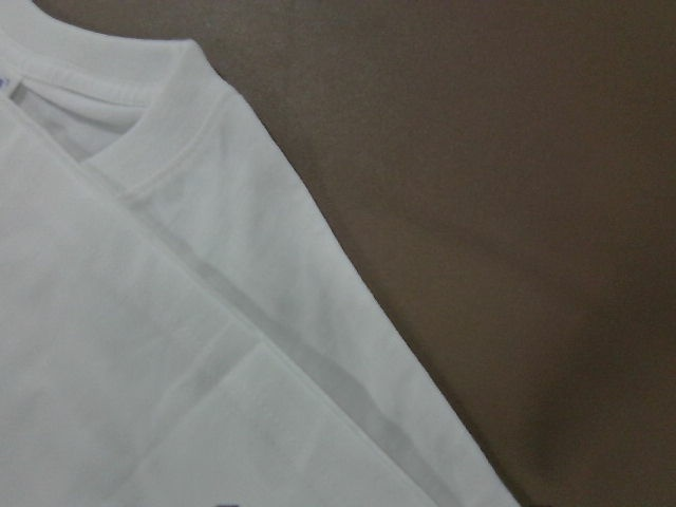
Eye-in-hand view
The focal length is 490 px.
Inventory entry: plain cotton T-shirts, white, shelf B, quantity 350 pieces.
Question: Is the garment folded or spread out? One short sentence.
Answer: The garment is folded.

Question: So which is further, the collar at (x=148, y=136) or point (x=633, y=306)?
Answer: Of the pair the collar at (x=148, y=136) and point (x=633, y=306), the one farther out is the collar at (x=148, y=136).

Question: How far away does point (x=322, y=238) sit from the point where this was shot in centimeters?
Answer: In this image, the depth of point (x=322, y=238) is roughly 17.2 cm.

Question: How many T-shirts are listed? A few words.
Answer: 350 pieces

Question: What's the range from the camera to point (x=362, y=425) in centimeters?
Answer: The distance between the camera and point (x=362, y=425) comes out to 16.2 cm.

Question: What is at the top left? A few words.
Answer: A shirt's ribbed neckline

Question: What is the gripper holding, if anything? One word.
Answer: Nothing

